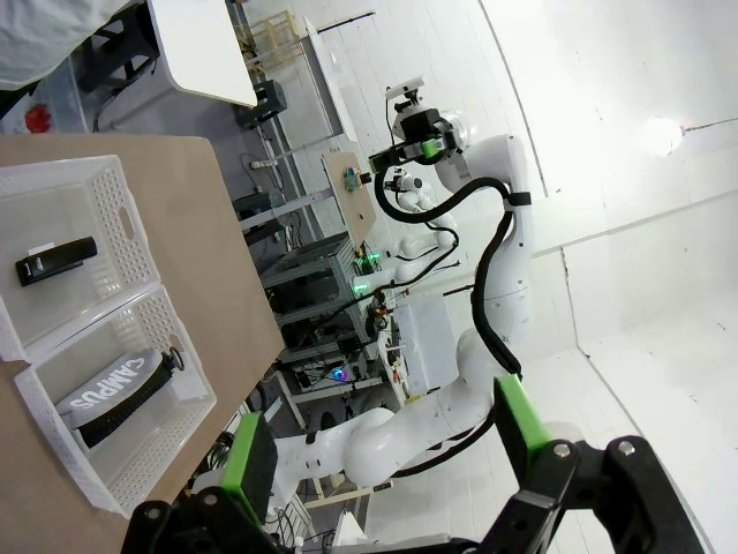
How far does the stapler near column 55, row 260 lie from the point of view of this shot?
0.42 m
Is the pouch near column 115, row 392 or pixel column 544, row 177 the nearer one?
the pouch near column 115, row 392
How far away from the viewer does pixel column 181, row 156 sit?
0.85 m
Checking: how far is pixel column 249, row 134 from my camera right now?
3.56 m
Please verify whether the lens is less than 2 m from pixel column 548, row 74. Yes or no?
no
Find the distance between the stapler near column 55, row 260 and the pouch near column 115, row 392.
0.19 m
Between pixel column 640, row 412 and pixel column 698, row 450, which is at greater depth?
pixel column 640, row 412
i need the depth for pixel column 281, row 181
4.05 m
